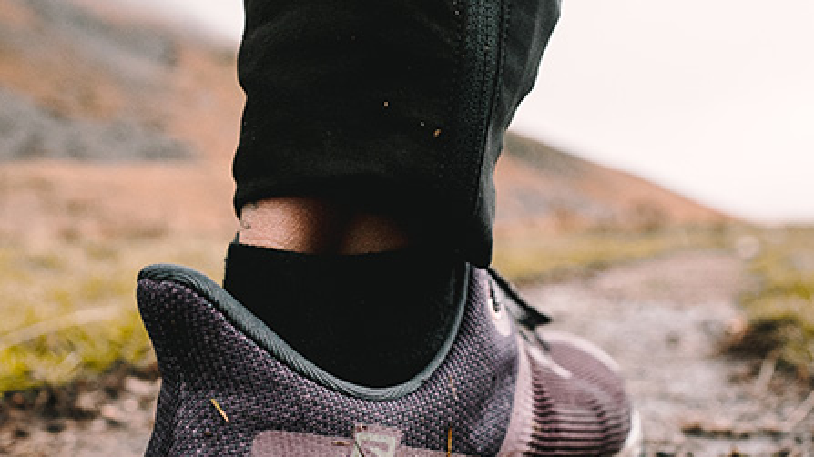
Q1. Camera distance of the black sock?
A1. It's 30.5 centimetres away.

